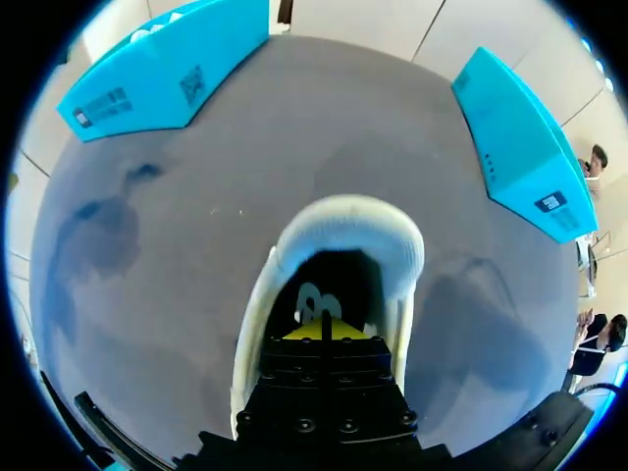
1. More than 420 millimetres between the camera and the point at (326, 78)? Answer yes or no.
no
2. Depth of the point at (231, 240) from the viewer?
160 millimetres
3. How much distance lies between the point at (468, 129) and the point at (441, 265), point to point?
267 millimetres
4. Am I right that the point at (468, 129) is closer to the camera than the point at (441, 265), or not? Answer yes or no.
no
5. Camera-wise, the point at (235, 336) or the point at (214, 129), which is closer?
the point at (235, 336)
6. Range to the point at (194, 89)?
158 millimetres
